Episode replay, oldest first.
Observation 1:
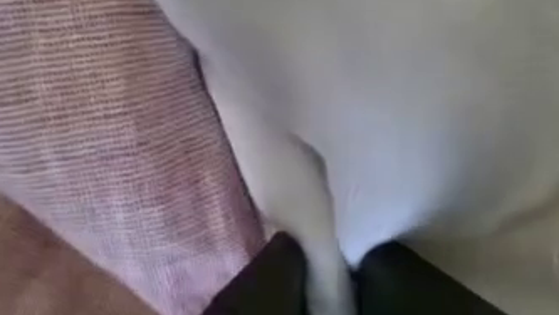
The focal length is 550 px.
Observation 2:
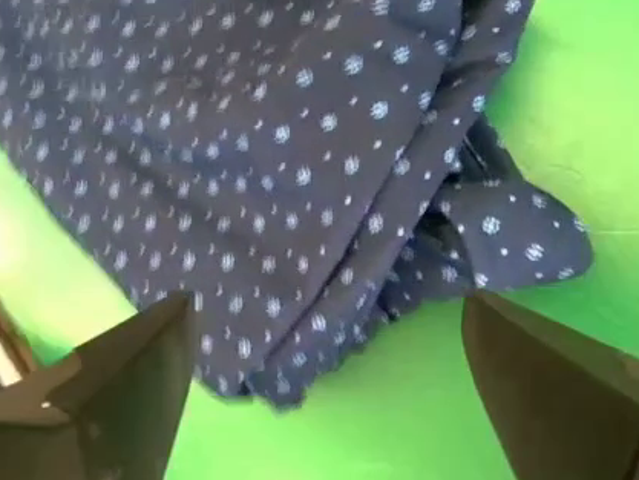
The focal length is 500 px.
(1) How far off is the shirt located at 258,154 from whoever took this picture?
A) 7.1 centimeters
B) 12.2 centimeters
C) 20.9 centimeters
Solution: C
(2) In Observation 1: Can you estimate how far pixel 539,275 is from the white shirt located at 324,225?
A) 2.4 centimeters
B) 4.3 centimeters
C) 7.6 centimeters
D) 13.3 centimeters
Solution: B
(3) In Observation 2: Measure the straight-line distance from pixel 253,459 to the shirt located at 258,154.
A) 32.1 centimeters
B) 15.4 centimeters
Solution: B
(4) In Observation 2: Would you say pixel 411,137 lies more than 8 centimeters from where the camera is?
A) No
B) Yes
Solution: B
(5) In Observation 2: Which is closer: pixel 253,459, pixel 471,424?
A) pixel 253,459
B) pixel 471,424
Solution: B
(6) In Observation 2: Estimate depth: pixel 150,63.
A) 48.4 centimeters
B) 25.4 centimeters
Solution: B
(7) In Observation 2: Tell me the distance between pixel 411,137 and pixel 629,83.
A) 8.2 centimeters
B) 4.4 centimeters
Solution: A
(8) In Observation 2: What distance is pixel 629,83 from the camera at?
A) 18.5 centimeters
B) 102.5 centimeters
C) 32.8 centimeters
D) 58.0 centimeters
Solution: A
